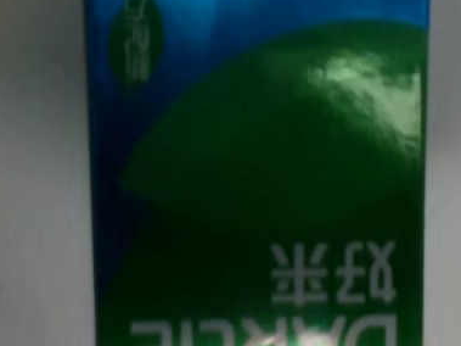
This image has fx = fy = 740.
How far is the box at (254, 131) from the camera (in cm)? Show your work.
Actual span ~ 5.2 cm
Edges: (90, 131), (425, 131)
Apparent span = 425 - 90 = 335 px
Depth = focal length * actual span / apparent span = 740 * 5.2 / 335 = 11.5 cm
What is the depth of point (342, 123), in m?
0.115
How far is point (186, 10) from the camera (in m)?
0.111
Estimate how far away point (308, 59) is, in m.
0.113
